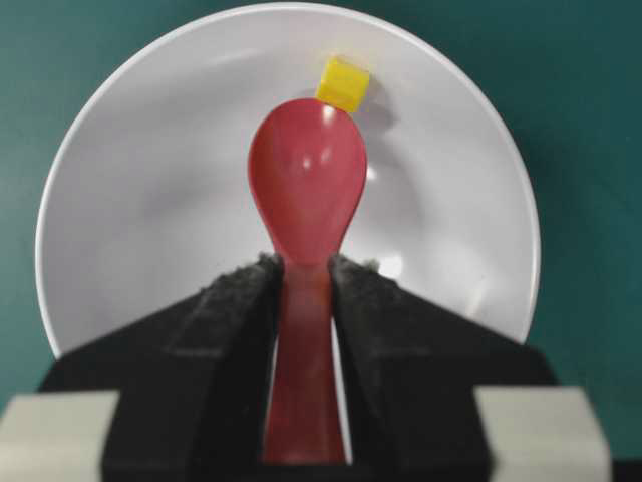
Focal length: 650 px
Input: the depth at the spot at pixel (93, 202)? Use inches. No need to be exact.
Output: ~9 inches
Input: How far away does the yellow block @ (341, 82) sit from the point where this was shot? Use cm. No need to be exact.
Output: ~23 centimetres
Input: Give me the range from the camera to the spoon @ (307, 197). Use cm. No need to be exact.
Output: ~18 centimetres
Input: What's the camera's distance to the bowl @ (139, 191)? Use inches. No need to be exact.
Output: ~10 inches
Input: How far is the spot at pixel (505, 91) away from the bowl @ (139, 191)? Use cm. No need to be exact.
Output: ~15 centimetres
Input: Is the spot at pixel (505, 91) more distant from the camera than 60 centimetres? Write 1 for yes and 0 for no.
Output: 0
